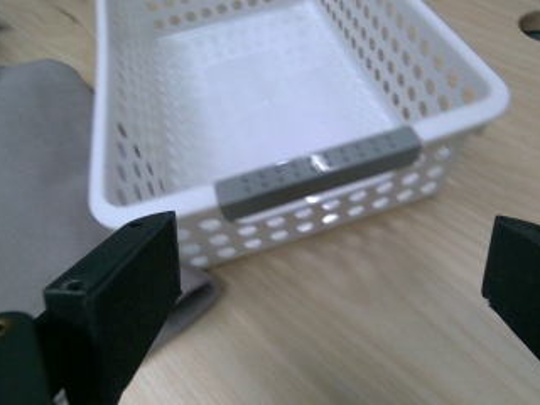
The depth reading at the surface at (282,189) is 13cm.
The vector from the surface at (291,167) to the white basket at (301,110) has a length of 14cm.
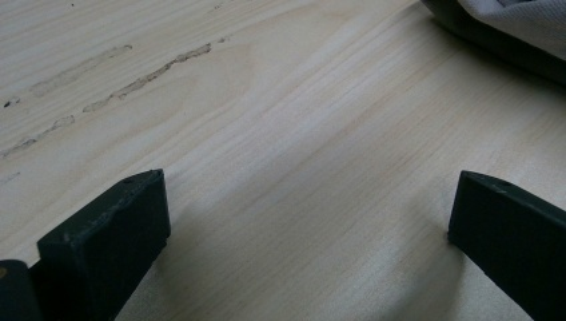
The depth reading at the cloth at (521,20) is 11cm.
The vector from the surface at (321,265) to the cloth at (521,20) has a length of 12cm.
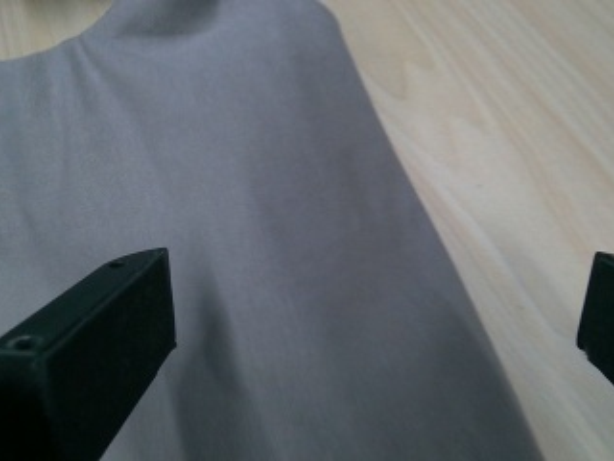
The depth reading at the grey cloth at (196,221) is 12cm.
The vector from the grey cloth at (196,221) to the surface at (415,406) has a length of 8cm.
